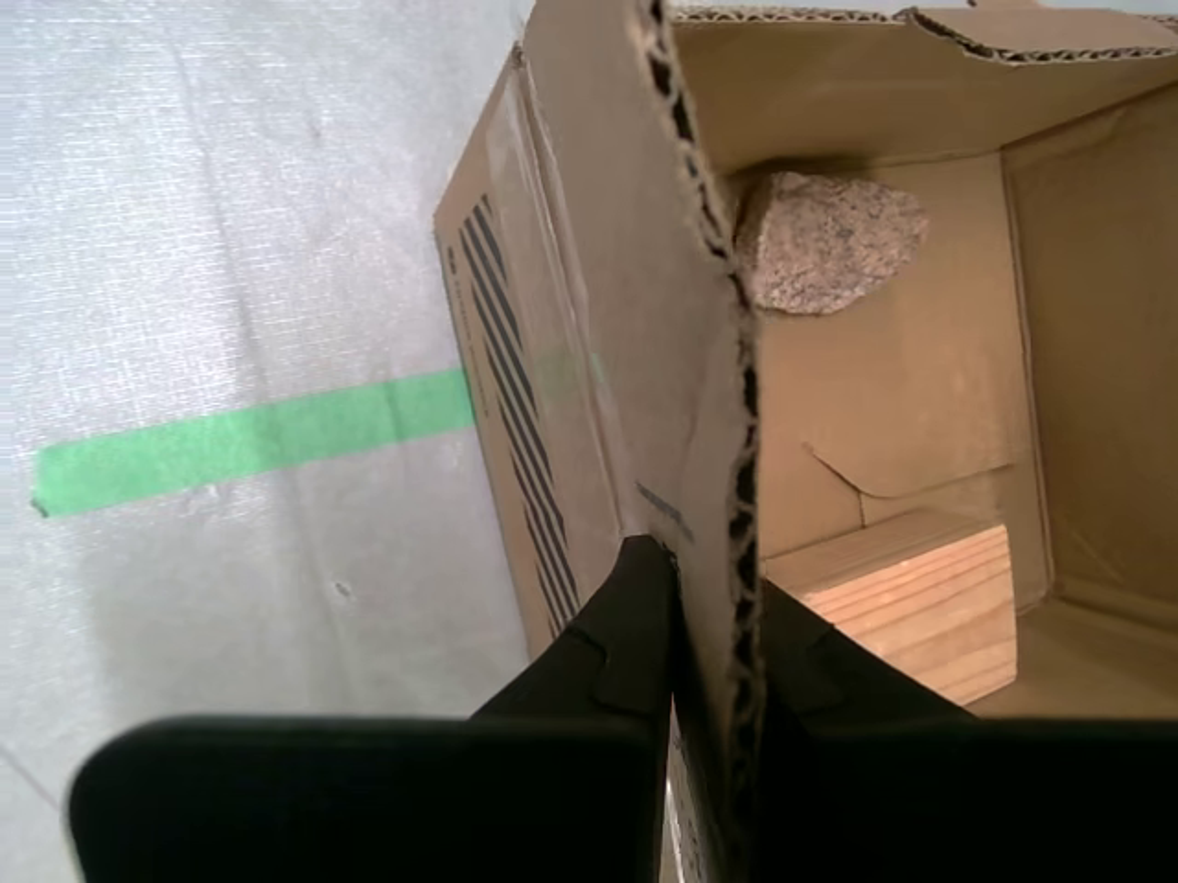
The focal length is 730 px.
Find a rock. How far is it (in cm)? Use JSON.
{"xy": [823, 240], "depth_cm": 24.0}
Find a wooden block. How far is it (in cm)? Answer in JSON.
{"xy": [917, 587], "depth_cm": 24.3}
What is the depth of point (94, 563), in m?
0.196
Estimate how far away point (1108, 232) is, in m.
0.266
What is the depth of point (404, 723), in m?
0.035
